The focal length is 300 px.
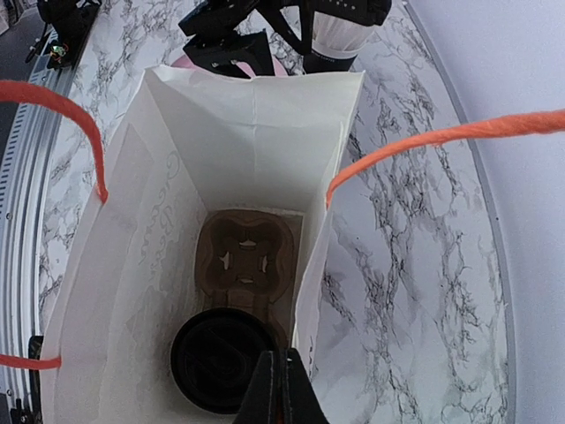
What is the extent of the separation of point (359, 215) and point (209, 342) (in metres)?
0.27

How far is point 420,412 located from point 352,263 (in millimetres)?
242

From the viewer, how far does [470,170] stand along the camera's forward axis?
0.45 metres

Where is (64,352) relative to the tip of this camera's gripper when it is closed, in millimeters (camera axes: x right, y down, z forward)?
(-84, 3, -4)

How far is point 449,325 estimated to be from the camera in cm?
36.7

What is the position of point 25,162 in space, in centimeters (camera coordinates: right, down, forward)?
(-41.5, -7.8, 38.2)

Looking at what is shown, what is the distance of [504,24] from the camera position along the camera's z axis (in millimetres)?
347

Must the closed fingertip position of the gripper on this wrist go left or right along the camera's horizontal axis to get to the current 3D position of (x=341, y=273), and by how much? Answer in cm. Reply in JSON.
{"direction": "right", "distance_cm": 8.3}

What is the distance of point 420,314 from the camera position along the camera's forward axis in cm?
36.9

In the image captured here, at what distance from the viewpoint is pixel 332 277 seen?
375 mm

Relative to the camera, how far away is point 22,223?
13.92 inches

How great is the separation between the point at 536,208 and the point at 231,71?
0.47 meters

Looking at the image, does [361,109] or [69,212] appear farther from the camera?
[361,109]

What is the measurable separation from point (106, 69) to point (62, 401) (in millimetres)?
535

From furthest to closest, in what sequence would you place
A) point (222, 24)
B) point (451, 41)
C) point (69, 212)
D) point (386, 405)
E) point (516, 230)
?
point (451, 41) → point (516, 230) → point (69, 212) → point (386, 405) → point (222, 24)

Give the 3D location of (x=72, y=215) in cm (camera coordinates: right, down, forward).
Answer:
(-28.7, 0.7, 36.6)

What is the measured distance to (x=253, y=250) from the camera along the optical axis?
0.29m

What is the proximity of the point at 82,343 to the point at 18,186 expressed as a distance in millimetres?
437

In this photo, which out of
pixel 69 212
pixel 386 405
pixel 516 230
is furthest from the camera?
pixel 516 230

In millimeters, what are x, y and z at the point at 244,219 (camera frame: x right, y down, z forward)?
(-29, 9, 283)

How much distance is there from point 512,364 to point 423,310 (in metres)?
0.22

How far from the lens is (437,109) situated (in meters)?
0.48

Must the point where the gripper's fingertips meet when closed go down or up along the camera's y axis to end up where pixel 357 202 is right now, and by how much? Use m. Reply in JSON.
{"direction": "up", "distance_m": 0.062}

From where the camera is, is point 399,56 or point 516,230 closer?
point 516,230

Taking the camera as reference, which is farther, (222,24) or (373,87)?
(373,87)

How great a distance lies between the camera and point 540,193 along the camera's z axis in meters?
0.34

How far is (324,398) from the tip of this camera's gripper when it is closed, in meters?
0.30
